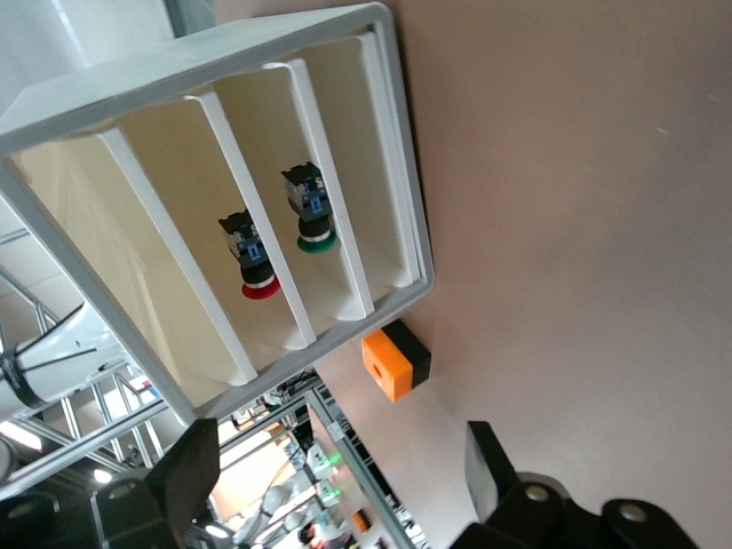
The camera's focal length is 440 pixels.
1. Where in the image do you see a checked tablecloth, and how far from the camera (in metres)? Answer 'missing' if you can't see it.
missing
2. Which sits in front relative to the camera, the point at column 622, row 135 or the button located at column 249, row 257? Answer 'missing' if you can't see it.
point at column 622, row 135
